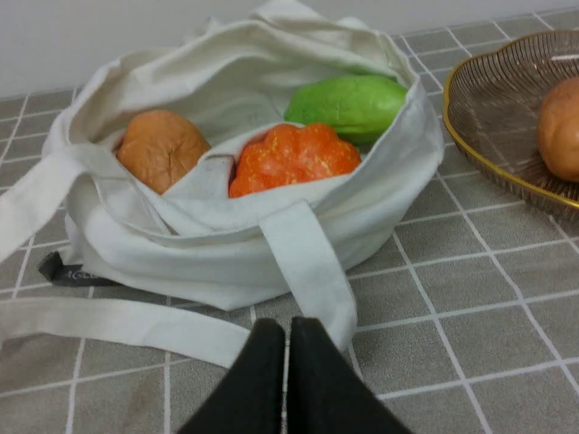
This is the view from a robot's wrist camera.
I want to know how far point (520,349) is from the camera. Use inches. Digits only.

10.8

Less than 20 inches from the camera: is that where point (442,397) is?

Yes

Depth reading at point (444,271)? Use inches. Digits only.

12.4

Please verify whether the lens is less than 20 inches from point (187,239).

Yes

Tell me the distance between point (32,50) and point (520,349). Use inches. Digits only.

18.8

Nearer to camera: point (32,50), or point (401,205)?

point (401,205)

